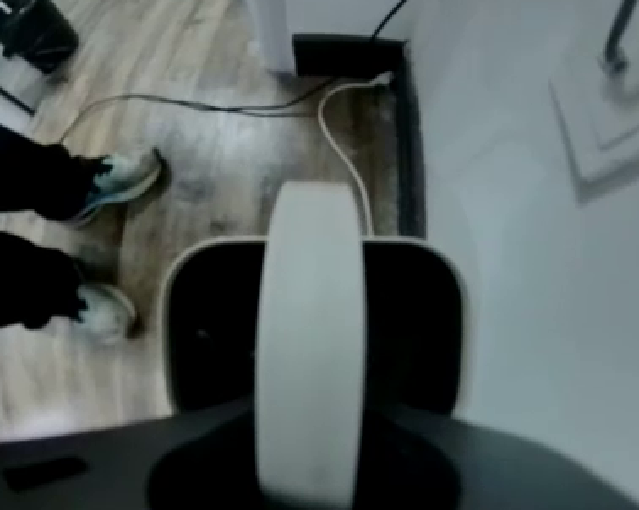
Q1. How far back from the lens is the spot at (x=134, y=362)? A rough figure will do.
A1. ~389mm

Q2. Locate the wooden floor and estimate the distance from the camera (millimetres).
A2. (x=186, y=161), 446mm

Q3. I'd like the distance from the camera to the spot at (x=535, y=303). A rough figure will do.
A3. ~132mm

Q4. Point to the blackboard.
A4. not found

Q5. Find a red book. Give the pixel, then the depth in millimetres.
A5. not in this picture

